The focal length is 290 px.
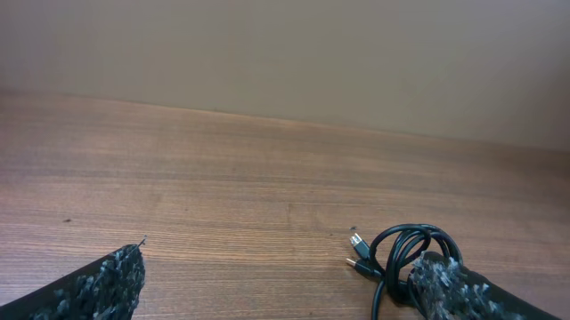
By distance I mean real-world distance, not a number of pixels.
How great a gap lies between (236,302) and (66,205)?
0.736 ft

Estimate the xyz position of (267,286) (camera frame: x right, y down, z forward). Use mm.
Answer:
(-17, 122, 280)

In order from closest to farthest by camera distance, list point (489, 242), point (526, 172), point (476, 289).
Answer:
point (476, 289) → point (489, 242) → point (526, 172)

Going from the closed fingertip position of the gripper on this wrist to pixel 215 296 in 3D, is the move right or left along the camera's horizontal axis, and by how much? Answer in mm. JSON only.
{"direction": "left", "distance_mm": 63}

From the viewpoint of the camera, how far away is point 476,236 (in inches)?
15.76

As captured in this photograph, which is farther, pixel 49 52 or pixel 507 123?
pixel 507 123

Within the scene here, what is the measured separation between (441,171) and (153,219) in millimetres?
499

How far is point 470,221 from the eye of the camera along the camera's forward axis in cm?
42.7

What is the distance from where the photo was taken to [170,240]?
1.004ft

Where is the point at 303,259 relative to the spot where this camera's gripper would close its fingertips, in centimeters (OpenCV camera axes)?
(2.0, 7.4, 22.0)

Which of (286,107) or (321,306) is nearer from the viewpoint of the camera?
(321,306)

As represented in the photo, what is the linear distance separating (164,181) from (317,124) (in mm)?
354

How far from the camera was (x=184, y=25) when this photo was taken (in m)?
0.516

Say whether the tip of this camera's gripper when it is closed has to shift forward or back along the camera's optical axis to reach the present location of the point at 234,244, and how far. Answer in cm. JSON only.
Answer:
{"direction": "forward", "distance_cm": 22.1}

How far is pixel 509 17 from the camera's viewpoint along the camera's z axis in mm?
559

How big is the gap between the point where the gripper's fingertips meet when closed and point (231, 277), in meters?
0.209

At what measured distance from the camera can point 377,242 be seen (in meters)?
0.305

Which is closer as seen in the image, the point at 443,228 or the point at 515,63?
the point at 443,228

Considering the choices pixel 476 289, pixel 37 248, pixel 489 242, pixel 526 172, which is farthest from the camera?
pixel 526 172

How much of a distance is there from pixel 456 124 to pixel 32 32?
87.7 cm

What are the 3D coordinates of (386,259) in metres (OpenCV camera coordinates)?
(0.117, 0.115, 0.336)

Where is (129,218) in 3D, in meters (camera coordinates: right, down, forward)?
(-0.175, 0.064, 0.321)

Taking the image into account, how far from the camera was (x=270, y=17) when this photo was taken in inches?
20.52

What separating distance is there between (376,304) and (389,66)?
474 millimetres

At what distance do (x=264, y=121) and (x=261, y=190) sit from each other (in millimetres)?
234

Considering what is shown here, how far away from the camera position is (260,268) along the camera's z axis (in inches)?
11.61

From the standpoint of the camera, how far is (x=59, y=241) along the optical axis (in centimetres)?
28.1
